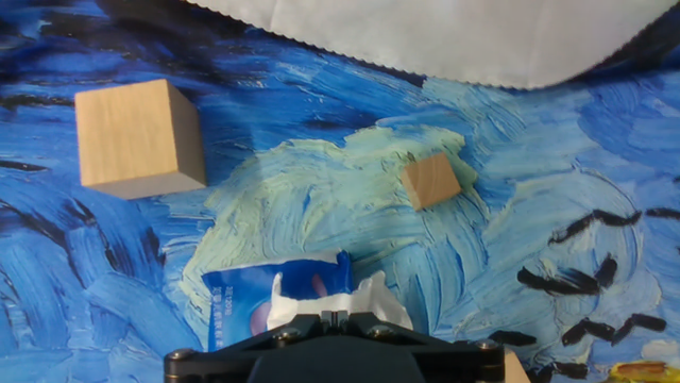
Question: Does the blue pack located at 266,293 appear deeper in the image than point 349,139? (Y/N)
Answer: N.

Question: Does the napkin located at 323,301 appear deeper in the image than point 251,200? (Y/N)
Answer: N.

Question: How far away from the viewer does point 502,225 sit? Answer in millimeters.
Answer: 337 millimeters.

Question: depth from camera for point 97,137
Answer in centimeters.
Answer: It's about 29.2 centimeters away.

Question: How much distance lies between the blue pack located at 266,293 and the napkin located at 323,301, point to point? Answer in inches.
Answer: I get 1.4 inches.

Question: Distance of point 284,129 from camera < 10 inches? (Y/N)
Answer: N.

